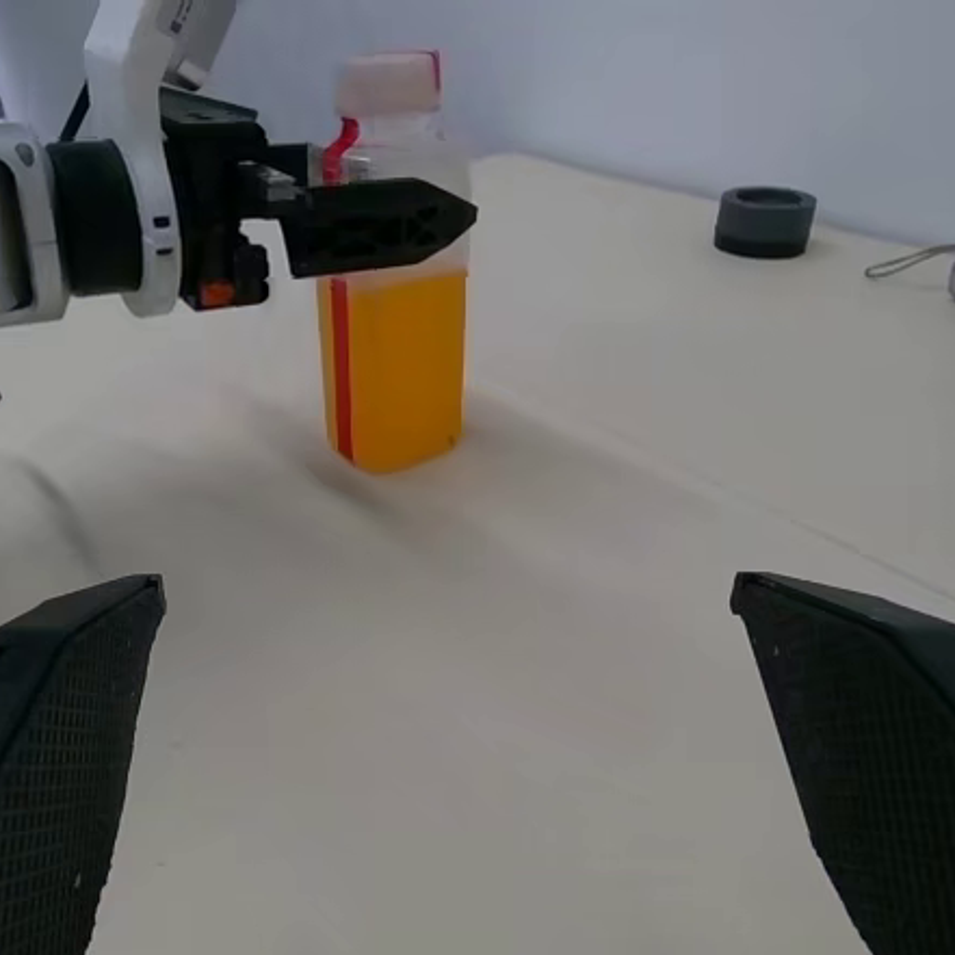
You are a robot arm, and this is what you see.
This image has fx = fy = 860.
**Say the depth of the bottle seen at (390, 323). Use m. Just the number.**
0.344

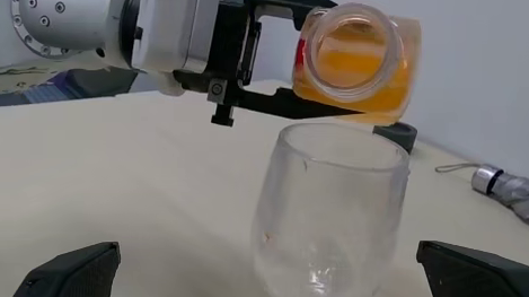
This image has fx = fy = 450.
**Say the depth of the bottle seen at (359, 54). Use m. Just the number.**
0.206

